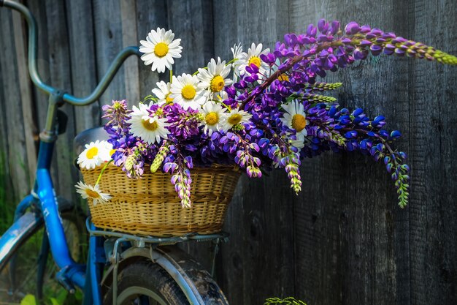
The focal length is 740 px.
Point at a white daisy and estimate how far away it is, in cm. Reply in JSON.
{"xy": [160, 50], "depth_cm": 152.4}
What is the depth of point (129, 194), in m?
1.531
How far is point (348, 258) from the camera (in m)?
1.766
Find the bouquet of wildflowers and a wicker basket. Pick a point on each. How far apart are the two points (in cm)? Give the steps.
Bouquet of wildflowers: pixel (257, 107), depth ~ 149.7 cm
Wicker basket: pixel (162, 202), depth ~ 152.7 cm
Difference across the image ~ 27.3 cm
Depth difference = 152.7 - 149.7 = 3.0 cm
Total distance = sqrt(difference across the image**2 + depth difference**2) = sqrt(27.3**2 + 3.0**2) = 27.5 cm
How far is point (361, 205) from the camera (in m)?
1.720
